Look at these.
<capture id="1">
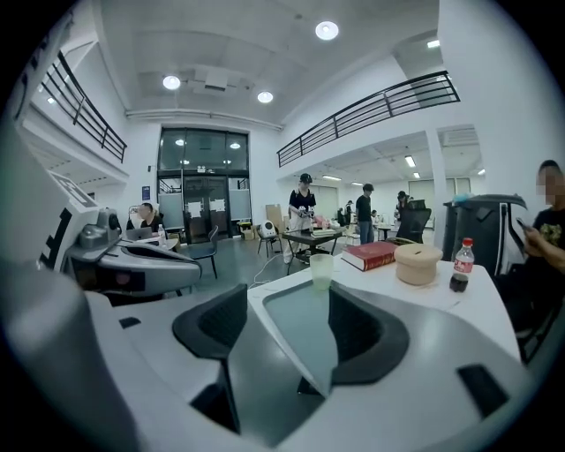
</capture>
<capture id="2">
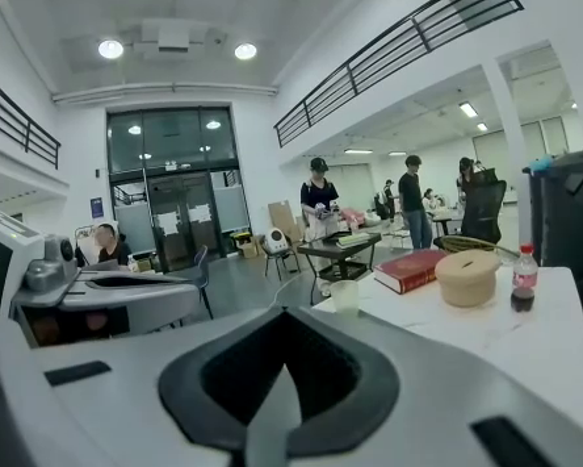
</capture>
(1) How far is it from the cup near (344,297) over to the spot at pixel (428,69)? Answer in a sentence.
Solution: They're about 3.25 metres apart.
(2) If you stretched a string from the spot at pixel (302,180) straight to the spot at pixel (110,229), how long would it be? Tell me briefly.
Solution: Approximately 5.41 metres.
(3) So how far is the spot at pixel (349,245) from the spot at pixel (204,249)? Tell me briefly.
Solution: About 1.59 metres apart.
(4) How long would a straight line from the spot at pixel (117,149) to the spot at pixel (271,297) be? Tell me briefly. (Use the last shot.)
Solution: roughly 5.40 metres
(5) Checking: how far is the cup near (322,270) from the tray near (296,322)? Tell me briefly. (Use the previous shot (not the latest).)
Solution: Around 0.17 metres.
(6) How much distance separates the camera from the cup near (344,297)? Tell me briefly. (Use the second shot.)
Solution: 0.51 metres from the camera.
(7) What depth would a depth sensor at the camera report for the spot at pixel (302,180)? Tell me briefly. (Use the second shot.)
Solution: Looks like 6.30 metres.
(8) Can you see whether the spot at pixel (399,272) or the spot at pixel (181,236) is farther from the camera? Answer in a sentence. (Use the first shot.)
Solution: The spot at pixel (181,236) is more distant.
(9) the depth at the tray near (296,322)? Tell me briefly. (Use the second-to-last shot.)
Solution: Depth: 0.26 metres.
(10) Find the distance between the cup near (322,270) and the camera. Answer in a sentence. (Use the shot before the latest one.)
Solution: The camera is 0.38 metres from the cup near (322,270).
